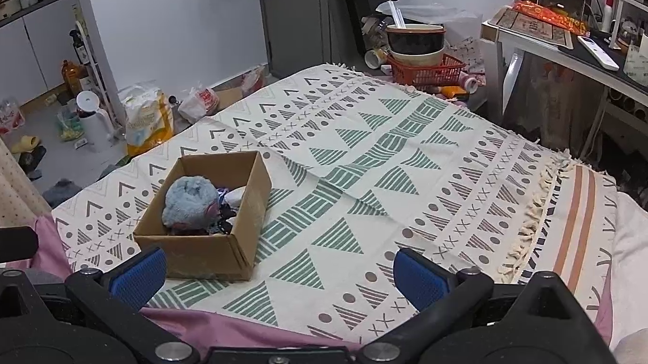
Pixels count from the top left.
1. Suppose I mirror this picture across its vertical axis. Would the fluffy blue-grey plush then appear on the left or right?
Right.
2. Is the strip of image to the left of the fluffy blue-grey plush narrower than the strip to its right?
Yes.
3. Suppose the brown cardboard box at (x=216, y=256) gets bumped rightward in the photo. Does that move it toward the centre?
Yes.
